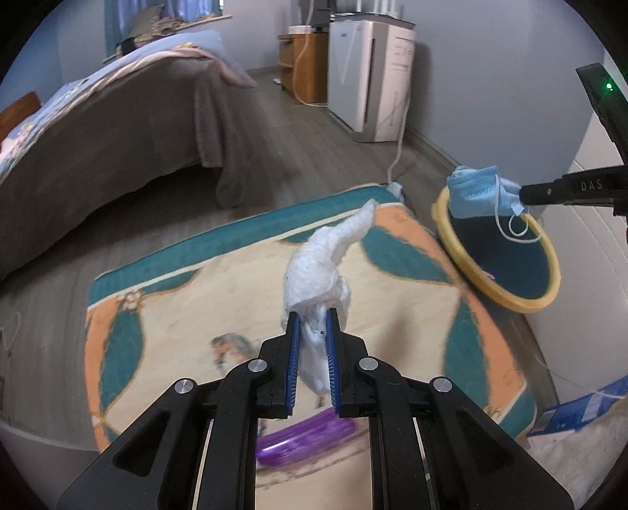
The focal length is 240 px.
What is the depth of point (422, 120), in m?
0.875
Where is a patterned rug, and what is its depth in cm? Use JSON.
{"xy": [196, 301], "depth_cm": 25.9}
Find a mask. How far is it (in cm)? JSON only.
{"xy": [477, 190], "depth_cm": 18.0}
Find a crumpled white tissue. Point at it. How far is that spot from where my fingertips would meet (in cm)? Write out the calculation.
Where the fingertips would meet: at (314, 322), depth ~ 13.1 cm
Crumpled white tissue: at (326, 259), depth ~ 12.3 cm
Ahead = object depth - fingertip depth = 12.3 - 13.1 = -0.8 cm
Right of the fingertips ~ 0.6 cm
Down from the fingertips ~ -3.5 cm
Straight-line distance = sqrt(ahead**2 + right**2 + down**2) = sqrt((-0.8)**2 + 0.6**2 + (-3.5)**2) = 3.6 cm
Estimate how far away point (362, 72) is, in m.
0.721
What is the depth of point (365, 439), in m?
0.176
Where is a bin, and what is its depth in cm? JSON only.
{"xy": [443, 227], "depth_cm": 29.3}
